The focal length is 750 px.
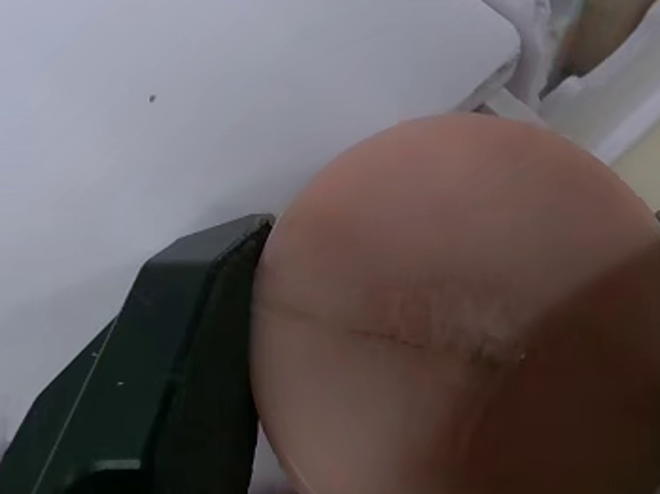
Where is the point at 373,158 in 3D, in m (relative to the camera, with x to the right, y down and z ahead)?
(0.005, -0.010, 0.085)

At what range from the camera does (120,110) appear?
11.8cm

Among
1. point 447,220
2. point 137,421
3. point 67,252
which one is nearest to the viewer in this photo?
point 137,421

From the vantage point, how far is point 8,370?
0.100 metres

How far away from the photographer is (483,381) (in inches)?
3.02

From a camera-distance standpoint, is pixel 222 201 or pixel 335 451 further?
pixel 222 201

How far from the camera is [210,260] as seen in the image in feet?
0.255

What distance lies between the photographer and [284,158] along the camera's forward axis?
11.2 cm

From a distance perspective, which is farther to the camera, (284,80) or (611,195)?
(284,80)

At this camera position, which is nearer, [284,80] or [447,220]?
[447,220]

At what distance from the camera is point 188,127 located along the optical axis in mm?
115

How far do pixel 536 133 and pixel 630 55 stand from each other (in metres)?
0.136

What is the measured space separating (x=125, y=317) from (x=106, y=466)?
0.017 m

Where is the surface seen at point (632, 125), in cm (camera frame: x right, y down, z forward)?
(10.3, -4.1, 24.4)

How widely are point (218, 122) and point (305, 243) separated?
0.134 feet

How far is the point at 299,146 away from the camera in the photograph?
11.3 cm

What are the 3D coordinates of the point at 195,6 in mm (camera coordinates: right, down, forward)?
(-23, -41, 127)

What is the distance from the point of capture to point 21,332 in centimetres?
10.2

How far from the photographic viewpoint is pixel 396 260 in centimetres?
8.1

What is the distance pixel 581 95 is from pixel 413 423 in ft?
0.474

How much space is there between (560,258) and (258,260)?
0.112 ft

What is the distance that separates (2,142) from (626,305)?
92 millimetres

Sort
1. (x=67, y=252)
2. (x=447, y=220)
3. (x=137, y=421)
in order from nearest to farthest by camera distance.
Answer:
(x=137, y=421), (x=447, y=220), (x=67, y=252)
